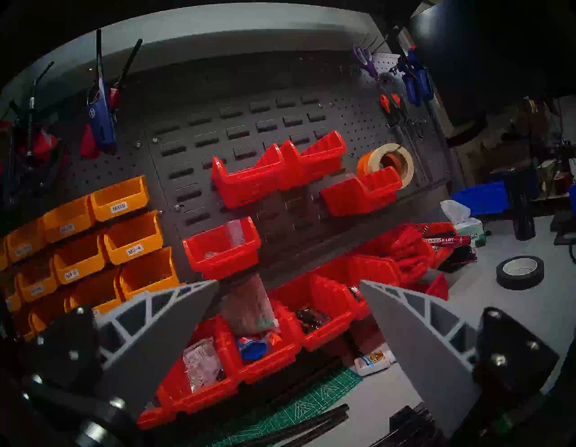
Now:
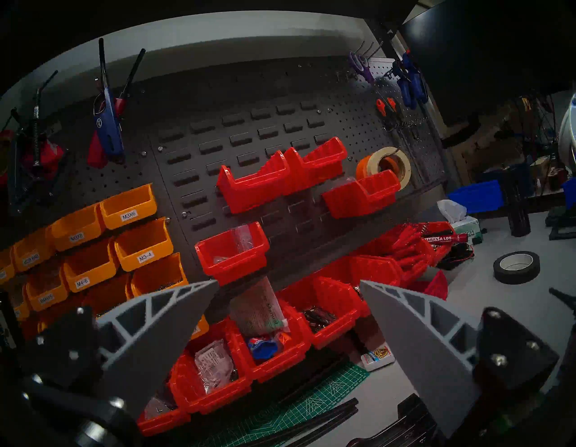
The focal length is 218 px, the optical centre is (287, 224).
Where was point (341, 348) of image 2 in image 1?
[334, 351]
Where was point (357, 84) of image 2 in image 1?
[361, 79]
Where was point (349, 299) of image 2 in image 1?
[345, 300]
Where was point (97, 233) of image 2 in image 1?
[87, 224]
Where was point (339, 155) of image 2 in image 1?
[338, 149]
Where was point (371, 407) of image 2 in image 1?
[362, 413]
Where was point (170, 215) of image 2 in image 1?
[163, 209]
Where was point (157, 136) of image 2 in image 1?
[152, 127]
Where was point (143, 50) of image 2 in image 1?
[140, 40]
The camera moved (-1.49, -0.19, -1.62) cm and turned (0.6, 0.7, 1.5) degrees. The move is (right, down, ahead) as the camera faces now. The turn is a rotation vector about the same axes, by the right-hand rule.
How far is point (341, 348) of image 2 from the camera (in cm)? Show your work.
Same point in image 1: (334, 351)
Lens distortion: small
With the camera's turn undone = (334, 351) rotated by (-0.6, -0.7, -1.5) degrees = (335, 352)
Parallax in x = 335 − 341 = -6 px, too small to triangulate
Depth by eye ≈ 44.4 cm
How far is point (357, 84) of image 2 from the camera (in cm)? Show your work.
Same point in image 1: (361, 79)
Lens distortion: too large to triangulate
Depth by eye ≈ 65.4 cm
